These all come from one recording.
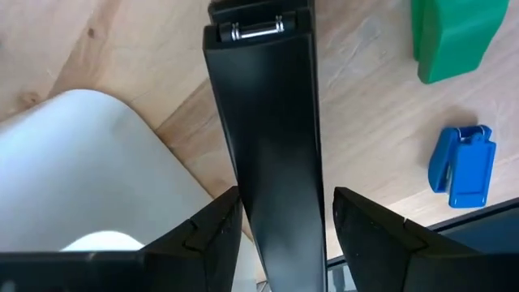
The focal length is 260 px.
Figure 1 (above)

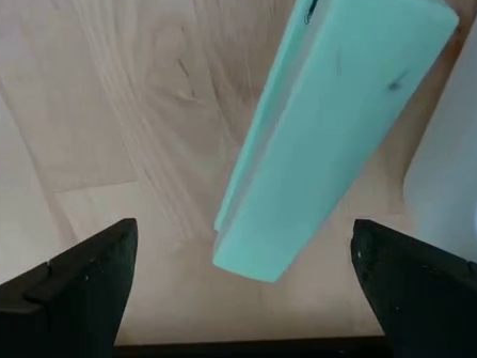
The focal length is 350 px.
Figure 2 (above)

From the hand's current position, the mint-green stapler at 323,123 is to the right.
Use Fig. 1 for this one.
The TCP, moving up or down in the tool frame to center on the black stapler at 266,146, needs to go one inch up.
